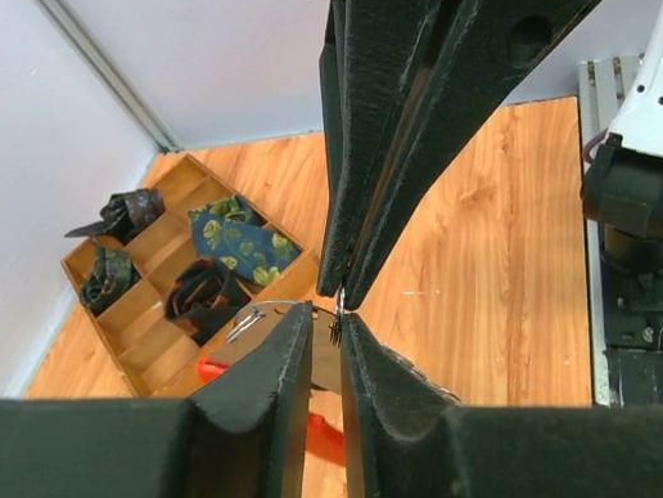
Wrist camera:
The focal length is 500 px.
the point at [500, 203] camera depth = 23.1 in.
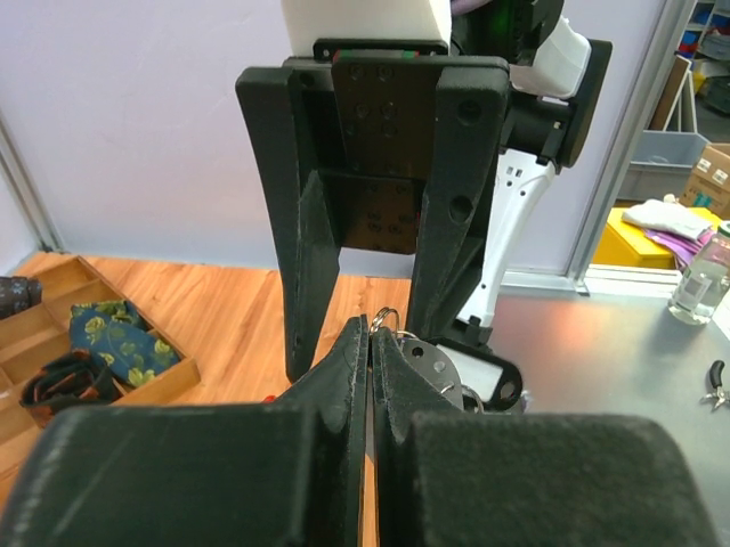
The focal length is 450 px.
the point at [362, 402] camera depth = 3.4 in.
